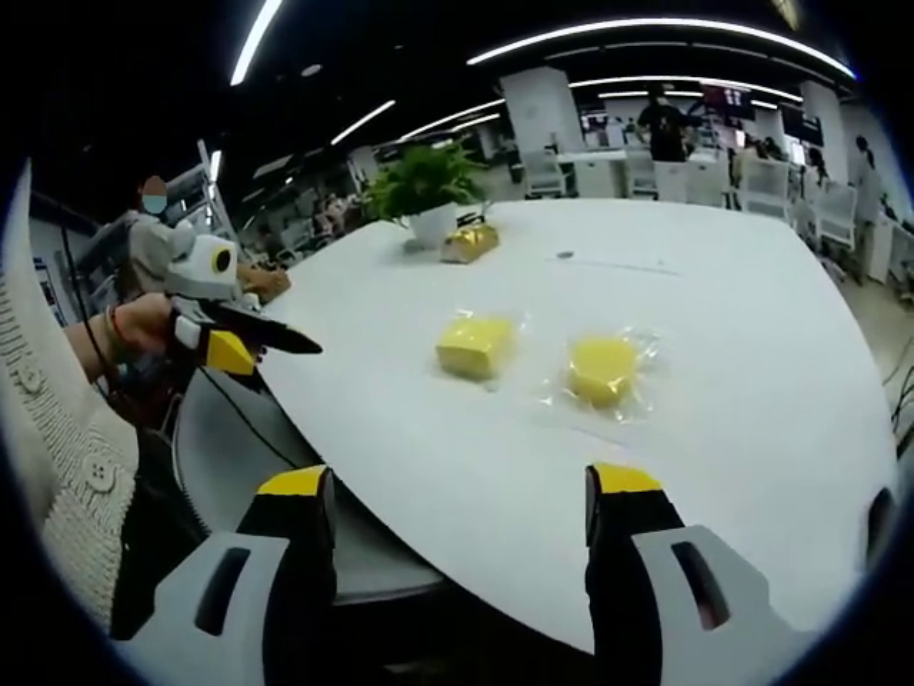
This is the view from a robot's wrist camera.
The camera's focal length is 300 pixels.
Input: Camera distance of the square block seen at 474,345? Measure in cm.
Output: 37.6 cm
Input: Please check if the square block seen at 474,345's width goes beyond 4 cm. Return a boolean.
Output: True
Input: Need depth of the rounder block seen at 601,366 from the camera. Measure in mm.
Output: 288 mm
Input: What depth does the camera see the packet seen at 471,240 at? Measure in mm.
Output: 731 mm
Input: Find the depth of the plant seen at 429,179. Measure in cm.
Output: 78.0 cm
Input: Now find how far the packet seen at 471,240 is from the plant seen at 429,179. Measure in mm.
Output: 248 mm
